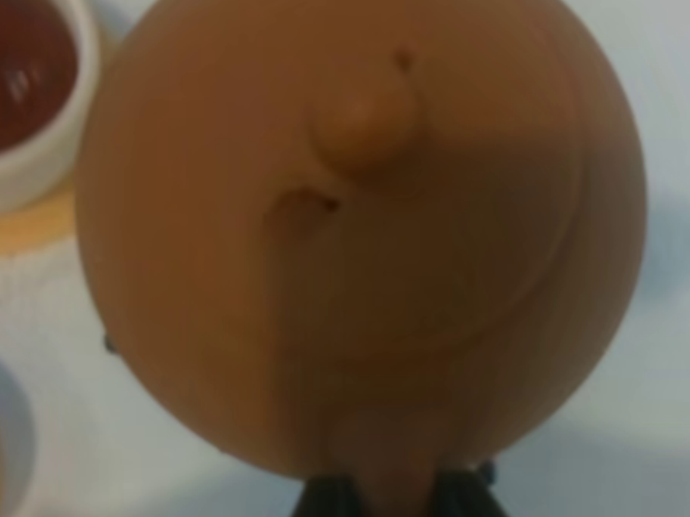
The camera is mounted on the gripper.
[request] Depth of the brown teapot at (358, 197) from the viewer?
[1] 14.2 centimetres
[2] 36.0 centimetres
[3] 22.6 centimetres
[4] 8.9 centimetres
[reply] [1] 14.2 centimetres
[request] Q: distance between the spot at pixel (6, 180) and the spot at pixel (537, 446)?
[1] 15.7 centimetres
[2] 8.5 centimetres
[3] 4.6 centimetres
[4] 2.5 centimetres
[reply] [1] 15.7 centimetres
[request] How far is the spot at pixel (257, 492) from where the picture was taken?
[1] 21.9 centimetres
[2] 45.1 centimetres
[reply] [1] 21.9 centimetres
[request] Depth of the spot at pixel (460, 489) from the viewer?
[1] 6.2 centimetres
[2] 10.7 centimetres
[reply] [2] 10.7 centimetres
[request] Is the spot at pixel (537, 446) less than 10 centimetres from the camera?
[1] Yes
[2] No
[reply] [2] No
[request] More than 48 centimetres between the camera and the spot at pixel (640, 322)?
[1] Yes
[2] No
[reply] [2] No
